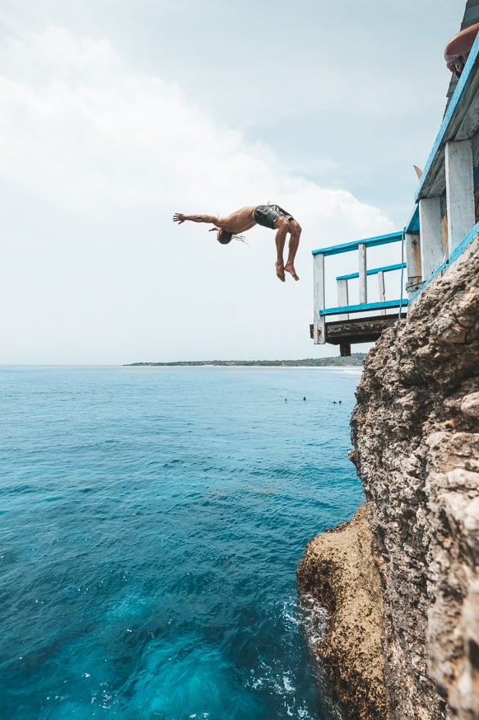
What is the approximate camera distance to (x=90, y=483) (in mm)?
17985

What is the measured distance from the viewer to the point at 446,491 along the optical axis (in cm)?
227

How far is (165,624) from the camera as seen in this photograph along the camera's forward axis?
8.36 metres

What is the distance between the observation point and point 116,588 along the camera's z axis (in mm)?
9552

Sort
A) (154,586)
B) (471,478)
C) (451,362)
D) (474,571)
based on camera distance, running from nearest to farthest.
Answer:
(474,571) < (471,478) < (451,362) < (154,586)

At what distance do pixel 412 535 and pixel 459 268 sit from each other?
3153 millimetres

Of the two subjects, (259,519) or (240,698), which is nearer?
(240,698)

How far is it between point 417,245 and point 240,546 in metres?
10.9

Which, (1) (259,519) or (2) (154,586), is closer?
(2) (154,586)

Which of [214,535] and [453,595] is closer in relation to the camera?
[453,595]

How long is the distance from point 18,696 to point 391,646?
7.25m

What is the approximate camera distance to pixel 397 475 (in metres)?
4.31

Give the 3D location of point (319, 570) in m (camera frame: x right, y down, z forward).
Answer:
(2.07, 5.45, 8.59)

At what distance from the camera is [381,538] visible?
5.44 metres

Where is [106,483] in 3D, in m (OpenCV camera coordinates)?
(-7.17, 6.70, 17.92)

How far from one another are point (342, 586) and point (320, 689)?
6.03 feet

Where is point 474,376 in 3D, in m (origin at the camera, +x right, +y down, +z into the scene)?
(2.21, 0.15, 3.14)

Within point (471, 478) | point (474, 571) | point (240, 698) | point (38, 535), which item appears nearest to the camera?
point (474, 571)

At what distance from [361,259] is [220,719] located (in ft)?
31.1

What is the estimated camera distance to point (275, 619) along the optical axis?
838 cm

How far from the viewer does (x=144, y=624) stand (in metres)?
8.36

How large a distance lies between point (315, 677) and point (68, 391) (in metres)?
76.3

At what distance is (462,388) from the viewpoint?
319cm
